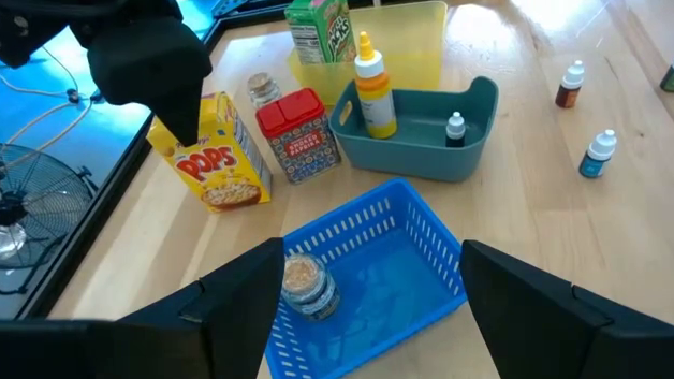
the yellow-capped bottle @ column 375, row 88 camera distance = 34.8 centimetres
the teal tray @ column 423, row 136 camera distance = 38.8 centimetres
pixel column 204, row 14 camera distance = 291.3 centimetres
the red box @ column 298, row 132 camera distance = 34.5 centimetres
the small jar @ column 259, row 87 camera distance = 42.8 centimetres
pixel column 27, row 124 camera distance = 247.9 centimetres
